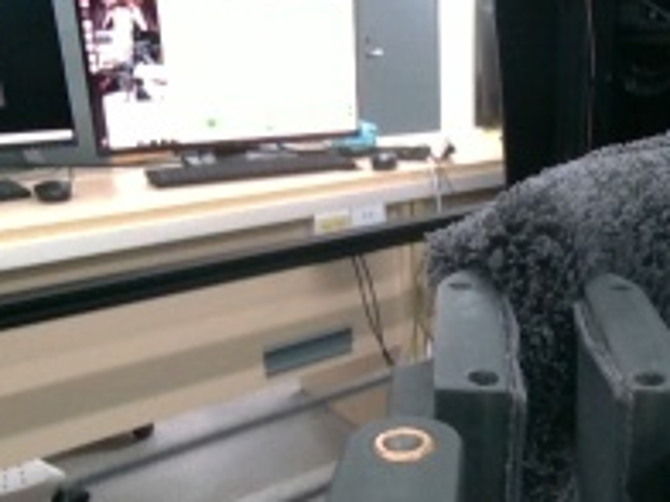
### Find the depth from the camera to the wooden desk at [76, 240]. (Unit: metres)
1.262 m

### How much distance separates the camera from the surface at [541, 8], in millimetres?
1346 mm

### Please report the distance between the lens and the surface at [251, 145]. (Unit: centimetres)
177.5 cm

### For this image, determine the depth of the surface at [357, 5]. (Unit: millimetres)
1802 mm

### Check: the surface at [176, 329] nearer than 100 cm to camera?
no

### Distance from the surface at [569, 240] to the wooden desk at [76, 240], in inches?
48.7 in

